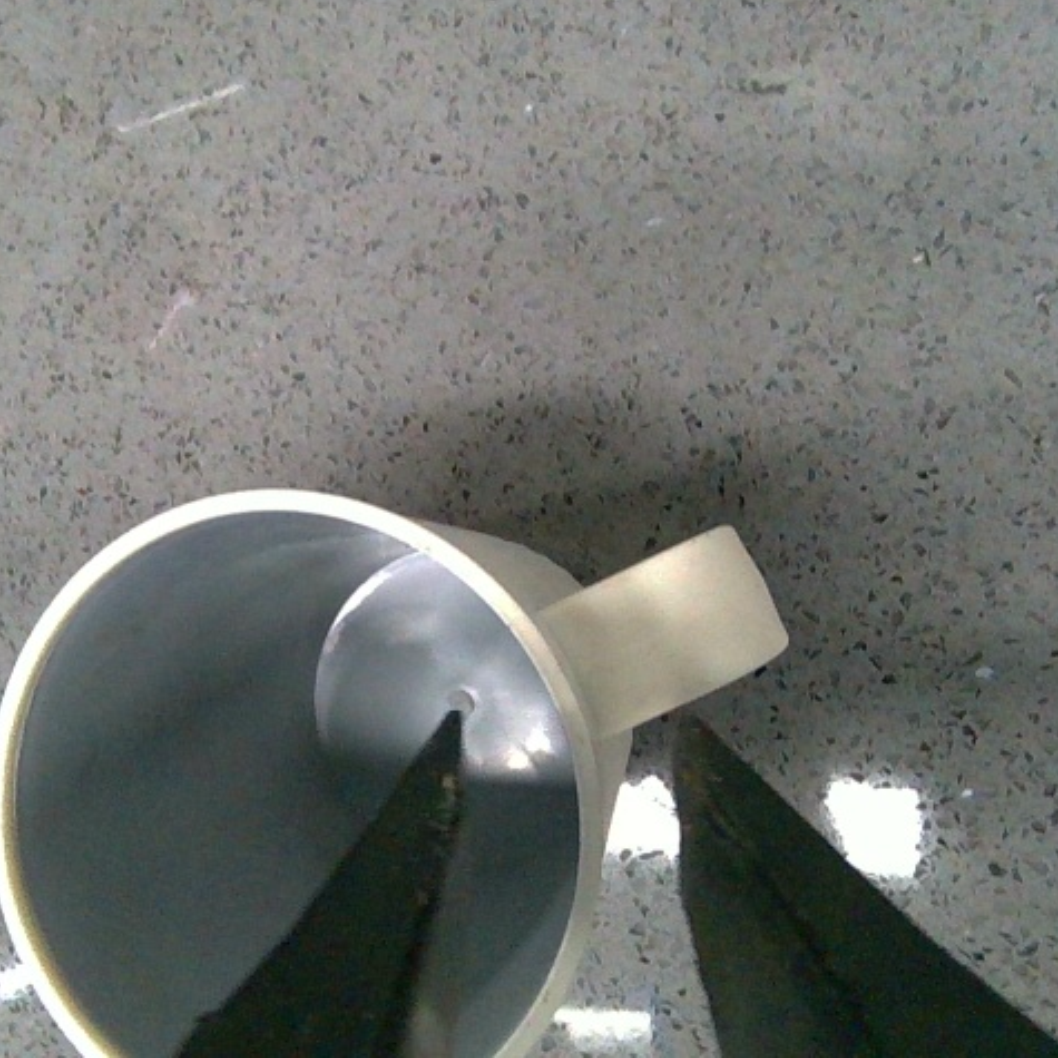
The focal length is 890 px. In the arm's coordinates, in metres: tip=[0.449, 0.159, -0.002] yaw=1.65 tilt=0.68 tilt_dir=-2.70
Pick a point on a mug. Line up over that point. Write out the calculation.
Mug: pixel (226, 689)
Where the gripper would land: (548, 733)
Gap right in the image ≈ -0.067 m
Gap up in the image ≈ 0.000 m
Image right, in the arm's axes = (cos(yaw), sin(yaw)) = (cos(1.65), sin(1.65)) = (-0.079, 0.997)
Image up, in the arm's axes = (-sin(yaw), cos(yaw)) = (-0.997, -0.079)
Move = gap right · image right + gap up · image up = -0.067 · (-0.079, 0.997) + 0.000 · (-0.997, -0.079) = (0.005, -0.067) m
New position = tip + move = (0.449, 0.159) + (0.005, -0.067) = (0.454, 0.092) m
Length of the move = √(0.005² + (-0.067)²) = 0.067 m
Lined up before the move (within 0.02 m)? 0.067 ≥ 0.02, so no
